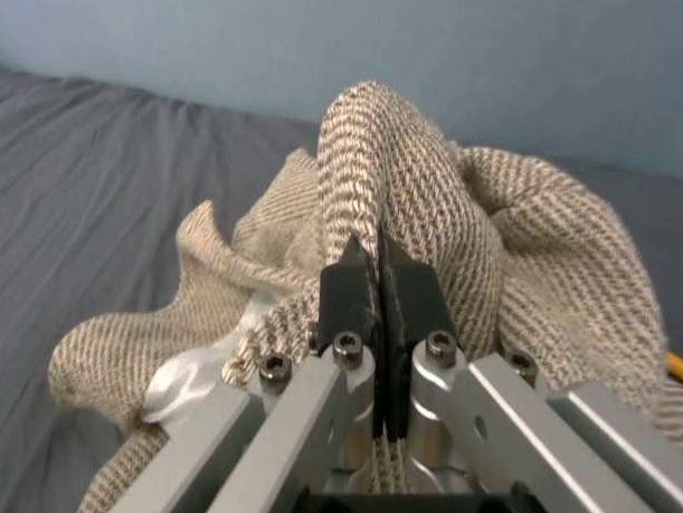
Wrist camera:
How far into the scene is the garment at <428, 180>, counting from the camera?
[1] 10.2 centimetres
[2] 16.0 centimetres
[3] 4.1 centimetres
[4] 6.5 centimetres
2
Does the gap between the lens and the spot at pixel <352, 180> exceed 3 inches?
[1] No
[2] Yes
2
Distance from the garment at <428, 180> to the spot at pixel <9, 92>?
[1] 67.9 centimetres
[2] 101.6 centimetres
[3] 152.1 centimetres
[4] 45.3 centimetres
2
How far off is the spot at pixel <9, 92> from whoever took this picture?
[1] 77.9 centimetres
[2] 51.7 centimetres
1
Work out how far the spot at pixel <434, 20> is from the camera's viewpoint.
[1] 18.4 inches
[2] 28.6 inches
1
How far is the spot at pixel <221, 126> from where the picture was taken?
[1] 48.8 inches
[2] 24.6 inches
2
